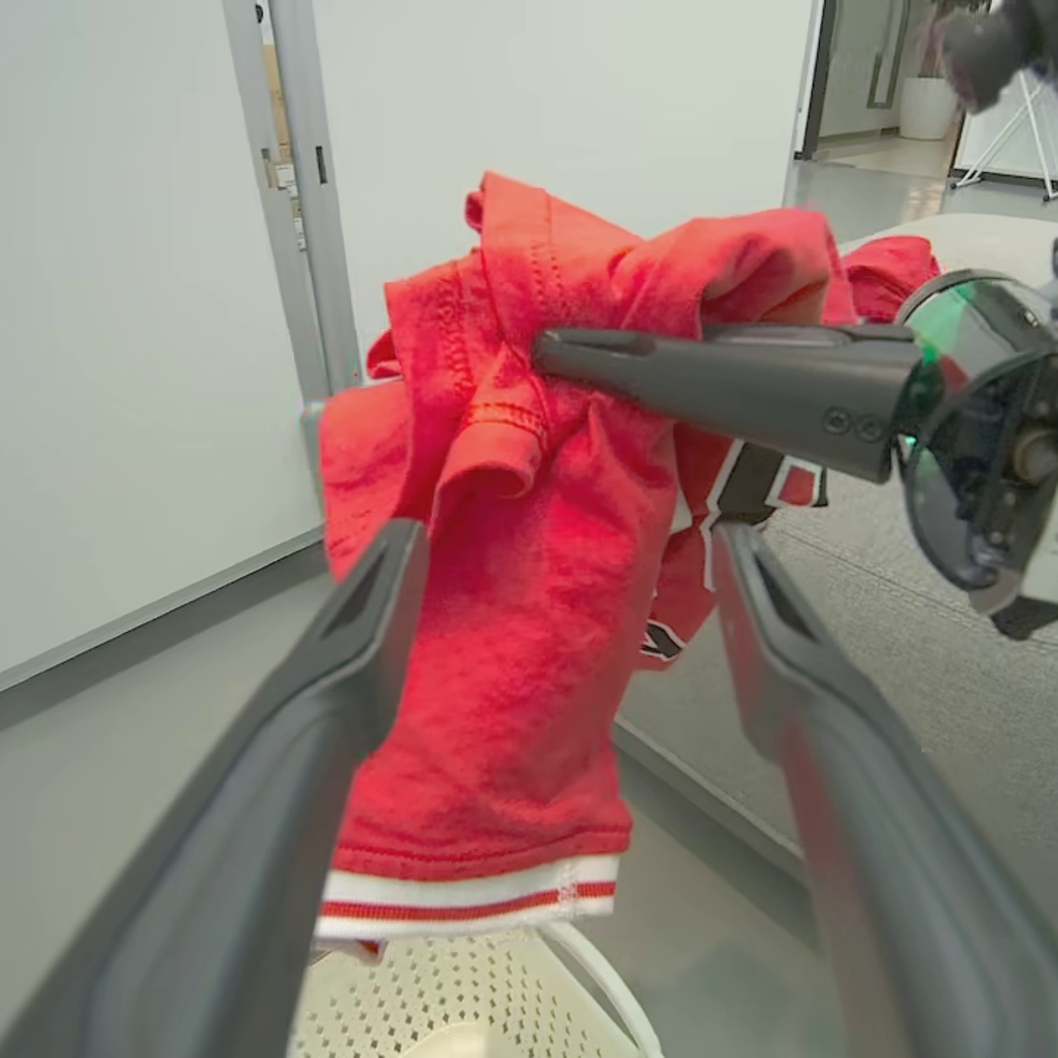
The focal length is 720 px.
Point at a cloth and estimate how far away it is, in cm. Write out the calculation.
Position in the image: (495, 857)
Endpoints: (522, 924), (606, 223)
Apparent size = √((606 − 522)² + (924 − 223)²) = 706 px
True size ≈ 17.9 cm
Depth = focal length × true size / apparent size = 720 × 17.9 / 706 = 18.3 cm
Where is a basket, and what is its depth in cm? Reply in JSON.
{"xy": [444, 986], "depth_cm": 47.9}
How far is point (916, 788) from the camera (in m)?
0.070
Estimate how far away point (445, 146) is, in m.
0.831
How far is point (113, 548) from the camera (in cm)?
73.0
